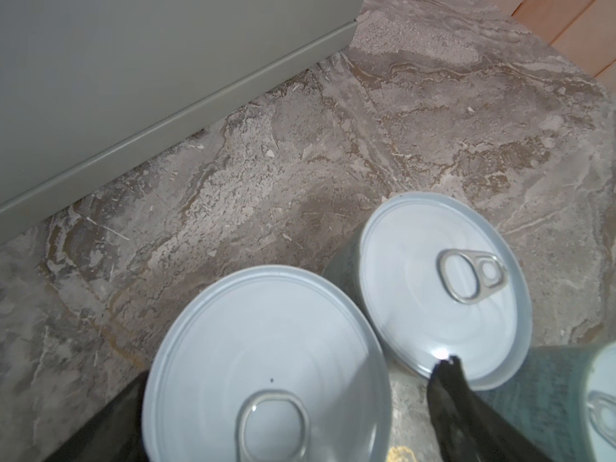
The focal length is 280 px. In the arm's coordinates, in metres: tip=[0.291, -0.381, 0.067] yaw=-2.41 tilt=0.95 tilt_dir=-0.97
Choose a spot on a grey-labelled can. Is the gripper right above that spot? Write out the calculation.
Grey-labelled can: pixel (607, 404)
Spot straight below the gripper: (289, 384)
Error right in the image ~ 0.125 m
Error up in the image ~ -0.007 m
Image right, in the arm's axes = (cos(yaw), sin(yaw)) = (cos(-2.41), sin(-2.41)) = (-0.744, -0.668)
Image up, in the arm's axes = (-sin(yaw), cos(yaw)) = (0.668, -0.744)
Move = error right * image right + error up * image up = 0.125 * (-0.744, -0.668) + (-0.007) * (0.668, -0.744) = (-0.098, -0.078) m
Target = tip + move = (0.291, -0.381) + (-0.098, -0.078) = (0.193, -0.459) m
Length of the move = sqrt((-0.098)**2 + (-0.078)**2) = 0.125 m
Lined up (within 0.02 m)? 0.125 >= 0.02, so no
